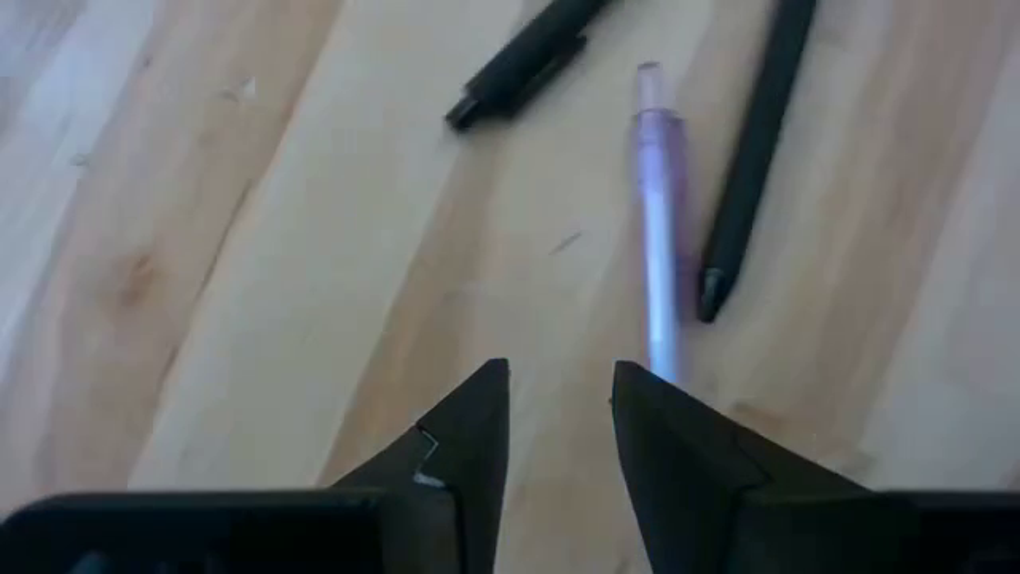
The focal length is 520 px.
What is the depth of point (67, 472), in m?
0.130
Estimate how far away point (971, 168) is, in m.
0.136
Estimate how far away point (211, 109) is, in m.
0.132
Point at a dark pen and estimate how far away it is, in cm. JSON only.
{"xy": [544, 48], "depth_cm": 12.8}
